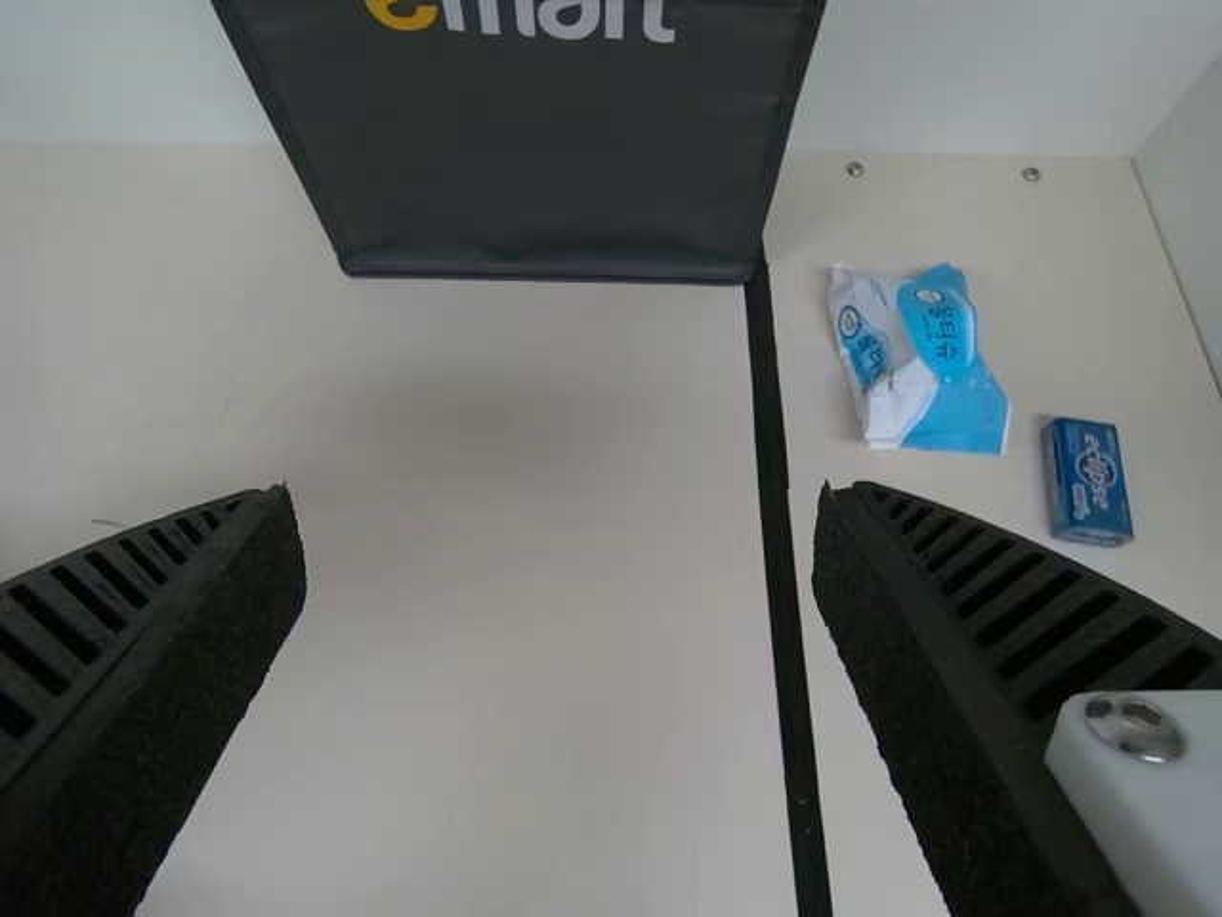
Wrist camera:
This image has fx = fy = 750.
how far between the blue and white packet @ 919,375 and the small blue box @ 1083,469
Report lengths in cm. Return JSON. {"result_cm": 12.4}
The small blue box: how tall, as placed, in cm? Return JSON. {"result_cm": 2.0}
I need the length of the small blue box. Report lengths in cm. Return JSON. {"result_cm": 7.8}
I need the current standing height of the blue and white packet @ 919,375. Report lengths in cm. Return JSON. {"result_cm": 6.7}
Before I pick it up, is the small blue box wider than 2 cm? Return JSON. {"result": true}
